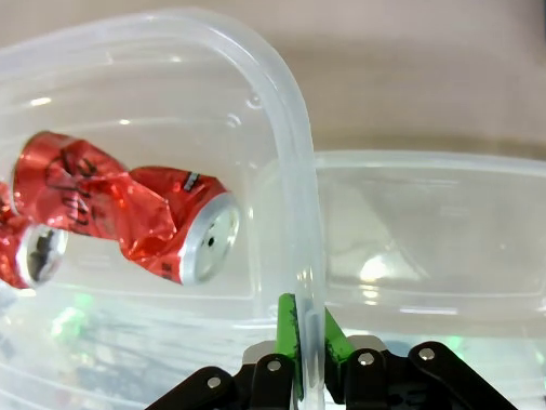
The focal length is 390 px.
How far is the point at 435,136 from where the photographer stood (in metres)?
0.312

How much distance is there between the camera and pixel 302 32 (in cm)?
30.5

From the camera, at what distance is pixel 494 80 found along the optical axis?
0.926 feet

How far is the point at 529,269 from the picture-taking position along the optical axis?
33.3cm

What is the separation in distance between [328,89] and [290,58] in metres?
0.041

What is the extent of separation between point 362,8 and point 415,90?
3.18 inches

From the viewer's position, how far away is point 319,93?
1.052ft

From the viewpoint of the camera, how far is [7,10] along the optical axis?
0.348 meters

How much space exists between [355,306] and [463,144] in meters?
0.196

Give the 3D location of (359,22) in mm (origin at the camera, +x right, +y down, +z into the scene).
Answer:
(68, -150, 292)

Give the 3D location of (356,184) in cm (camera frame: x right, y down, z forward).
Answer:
(7.4, -1.9, 34.4)

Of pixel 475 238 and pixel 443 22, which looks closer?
pixel 443 22

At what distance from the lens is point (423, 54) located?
0.952 ft

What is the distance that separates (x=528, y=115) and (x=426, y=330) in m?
0.244

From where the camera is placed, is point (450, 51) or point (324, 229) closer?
point (450, 51)

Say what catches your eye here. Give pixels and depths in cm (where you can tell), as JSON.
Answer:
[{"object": "empty tub", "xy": [448, 241], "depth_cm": 34.4}, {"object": "can", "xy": [135, 203]}]

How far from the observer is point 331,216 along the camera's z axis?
36.0 cm
